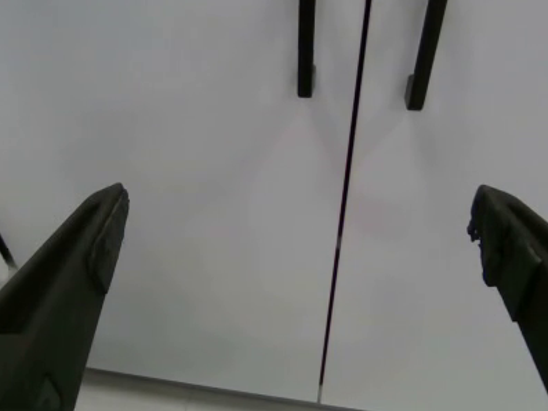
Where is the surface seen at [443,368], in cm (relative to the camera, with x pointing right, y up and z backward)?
(21.0, -20.3, -55.1)

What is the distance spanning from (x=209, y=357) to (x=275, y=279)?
20.9 cm

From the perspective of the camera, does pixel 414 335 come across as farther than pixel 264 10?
Yes

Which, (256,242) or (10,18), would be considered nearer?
(10,18)

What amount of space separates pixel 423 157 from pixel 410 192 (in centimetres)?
3.7

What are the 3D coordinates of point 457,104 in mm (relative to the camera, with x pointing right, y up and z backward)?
(136, 75, -334)

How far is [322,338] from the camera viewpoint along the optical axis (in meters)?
0.551

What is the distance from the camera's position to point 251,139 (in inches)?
15.03

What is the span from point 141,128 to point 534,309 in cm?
35.3

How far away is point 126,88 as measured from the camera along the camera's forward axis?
0.368 meters

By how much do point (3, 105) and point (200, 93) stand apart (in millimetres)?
188

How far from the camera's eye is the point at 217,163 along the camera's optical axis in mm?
402

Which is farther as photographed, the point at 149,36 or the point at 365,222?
the point at 365,222

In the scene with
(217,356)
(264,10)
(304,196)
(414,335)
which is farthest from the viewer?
(217,356)

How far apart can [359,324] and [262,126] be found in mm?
278

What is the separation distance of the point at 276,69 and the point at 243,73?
2.6cm

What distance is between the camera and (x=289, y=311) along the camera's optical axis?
20.70 inches

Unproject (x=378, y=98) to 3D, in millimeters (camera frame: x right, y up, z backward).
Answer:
(79, 81, -340)

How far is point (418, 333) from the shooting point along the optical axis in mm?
514

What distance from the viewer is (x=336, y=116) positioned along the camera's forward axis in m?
0.356

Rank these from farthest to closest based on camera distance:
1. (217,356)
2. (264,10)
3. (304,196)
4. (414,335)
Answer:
(217,356) → (414,335) → (304,196) → (264,10)

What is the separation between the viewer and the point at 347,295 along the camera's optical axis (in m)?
0.493

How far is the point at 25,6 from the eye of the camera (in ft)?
1.099
